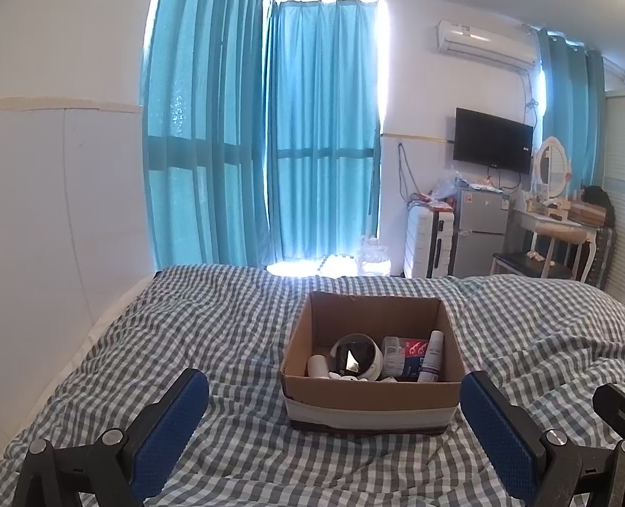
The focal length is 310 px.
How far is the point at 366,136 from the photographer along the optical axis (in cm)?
235.8

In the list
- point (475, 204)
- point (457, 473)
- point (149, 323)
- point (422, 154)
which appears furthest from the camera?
point (422, 154)

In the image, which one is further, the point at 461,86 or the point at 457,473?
the point at 461,86

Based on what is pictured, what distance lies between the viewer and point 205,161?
139.7 cm

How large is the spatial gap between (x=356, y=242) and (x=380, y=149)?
2.669ft

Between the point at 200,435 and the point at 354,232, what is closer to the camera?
the point at 200,435

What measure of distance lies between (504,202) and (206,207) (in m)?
1.967

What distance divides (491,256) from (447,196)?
0.562m

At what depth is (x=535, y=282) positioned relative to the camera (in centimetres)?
54.7

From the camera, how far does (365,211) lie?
2.547 m

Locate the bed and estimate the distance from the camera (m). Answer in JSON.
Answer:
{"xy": [246, 492], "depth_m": 0.226}

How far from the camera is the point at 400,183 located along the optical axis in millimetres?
2351

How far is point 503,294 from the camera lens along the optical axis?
550mm

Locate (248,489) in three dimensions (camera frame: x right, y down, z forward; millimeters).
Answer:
(-68, 229, 231)

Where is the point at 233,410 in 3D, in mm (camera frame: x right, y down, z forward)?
(-111, 210, 371)

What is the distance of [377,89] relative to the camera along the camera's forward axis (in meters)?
2.218

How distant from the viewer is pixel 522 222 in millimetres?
2003

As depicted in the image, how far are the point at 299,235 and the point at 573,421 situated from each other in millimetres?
2474
